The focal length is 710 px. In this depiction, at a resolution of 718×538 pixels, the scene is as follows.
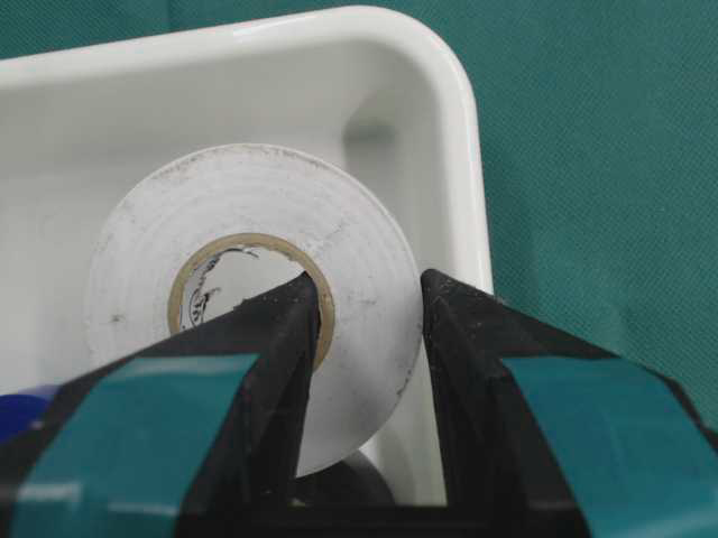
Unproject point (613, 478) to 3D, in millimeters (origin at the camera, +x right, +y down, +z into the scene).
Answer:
(28, 22, 74)

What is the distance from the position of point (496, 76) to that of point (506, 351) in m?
0.135

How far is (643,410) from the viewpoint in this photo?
3.24 inches

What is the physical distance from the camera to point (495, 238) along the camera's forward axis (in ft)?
0.722

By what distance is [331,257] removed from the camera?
0.459 feet

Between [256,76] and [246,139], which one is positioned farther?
[246,139]

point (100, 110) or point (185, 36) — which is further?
point (100, 110)

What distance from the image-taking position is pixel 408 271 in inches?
5.57

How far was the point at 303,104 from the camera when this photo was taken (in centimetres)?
21.3

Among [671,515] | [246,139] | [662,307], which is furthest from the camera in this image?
[246,139]

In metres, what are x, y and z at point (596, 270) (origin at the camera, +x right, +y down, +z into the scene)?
(0.075, 0.002, 0.215)

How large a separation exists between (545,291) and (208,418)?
0.155 m

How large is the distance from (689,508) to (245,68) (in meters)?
0.161

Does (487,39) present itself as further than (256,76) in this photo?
Yes

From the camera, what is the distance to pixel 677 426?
0.078 meters

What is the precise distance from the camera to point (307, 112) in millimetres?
217

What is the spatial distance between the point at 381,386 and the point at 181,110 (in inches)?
4.51

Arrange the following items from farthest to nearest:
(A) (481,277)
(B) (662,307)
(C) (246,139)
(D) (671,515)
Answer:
(C) (246,139), (B) (662,307), (A) (481,277), (D) (671,515)

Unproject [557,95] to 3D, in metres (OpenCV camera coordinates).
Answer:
(0.064, -0.051, 0.218)

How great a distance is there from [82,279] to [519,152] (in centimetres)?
14.8

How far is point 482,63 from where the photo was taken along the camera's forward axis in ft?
0.726

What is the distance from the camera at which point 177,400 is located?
0.083 metres

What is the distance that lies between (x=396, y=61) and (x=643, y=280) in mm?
99
